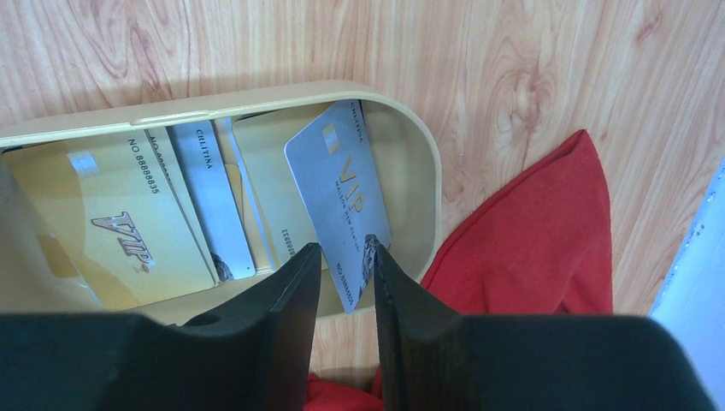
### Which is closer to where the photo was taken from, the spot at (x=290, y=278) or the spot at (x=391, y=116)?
the spot at (x=290, y=278)

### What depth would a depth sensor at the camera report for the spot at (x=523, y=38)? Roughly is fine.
18 cm, roughly.

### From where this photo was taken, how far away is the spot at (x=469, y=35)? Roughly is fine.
Somewhere near 17 cm.

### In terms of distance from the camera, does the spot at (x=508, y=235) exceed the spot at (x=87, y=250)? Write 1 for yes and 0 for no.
1

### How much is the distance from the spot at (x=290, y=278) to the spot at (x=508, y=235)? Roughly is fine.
About 16 cm, straight-line.

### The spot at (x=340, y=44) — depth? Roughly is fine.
Roughly 16 cm from the viewpoint.

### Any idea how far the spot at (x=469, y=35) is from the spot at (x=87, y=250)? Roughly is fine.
20 cm

